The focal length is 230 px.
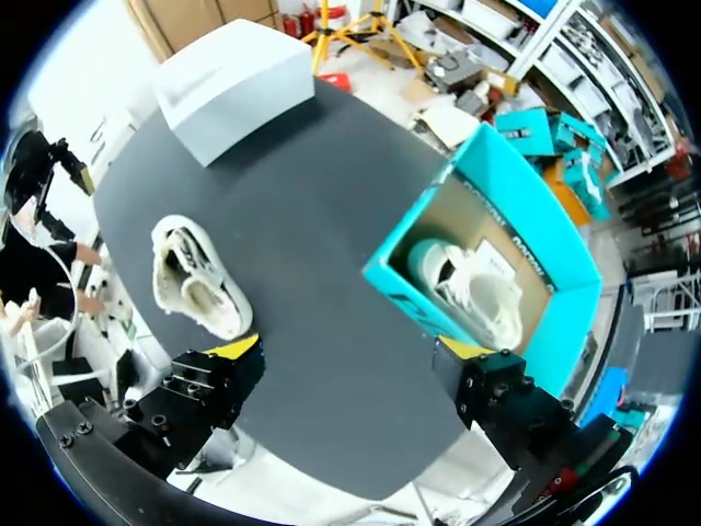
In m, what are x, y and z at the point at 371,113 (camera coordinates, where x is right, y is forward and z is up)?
(0.046, 0.432, 0.320)

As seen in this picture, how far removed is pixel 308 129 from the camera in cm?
41.7

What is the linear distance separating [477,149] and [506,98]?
1.594 meters

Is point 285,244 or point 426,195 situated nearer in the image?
point 426,195

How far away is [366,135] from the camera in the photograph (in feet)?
1.382

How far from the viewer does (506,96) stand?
109.9cm

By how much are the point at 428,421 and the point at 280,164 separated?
22.37 inches

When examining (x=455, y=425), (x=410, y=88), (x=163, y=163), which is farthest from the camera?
(x=410, y=88)

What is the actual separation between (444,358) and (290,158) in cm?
42.4

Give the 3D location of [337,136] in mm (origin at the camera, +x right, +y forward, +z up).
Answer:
(-25, 418, 248)

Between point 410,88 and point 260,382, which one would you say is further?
point 410,88

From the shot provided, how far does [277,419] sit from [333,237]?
34.6cm

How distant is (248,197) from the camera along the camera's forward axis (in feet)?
1.276

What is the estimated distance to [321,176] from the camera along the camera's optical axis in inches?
15.84

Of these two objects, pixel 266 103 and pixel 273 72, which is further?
pixel 266 103

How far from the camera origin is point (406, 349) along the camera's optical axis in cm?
36.7

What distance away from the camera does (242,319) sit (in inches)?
12.84

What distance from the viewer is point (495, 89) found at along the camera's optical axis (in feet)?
3.598

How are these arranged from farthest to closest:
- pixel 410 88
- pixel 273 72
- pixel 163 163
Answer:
pixel 410 88 → pixel 163 163 → pixel 273 72

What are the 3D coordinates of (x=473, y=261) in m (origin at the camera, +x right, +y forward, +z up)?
(0.180, 0.306, -0.001)

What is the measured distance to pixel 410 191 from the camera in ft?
1.338

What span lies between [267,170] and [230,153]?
0.343 ft

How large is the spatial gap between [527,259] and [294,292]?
477mm
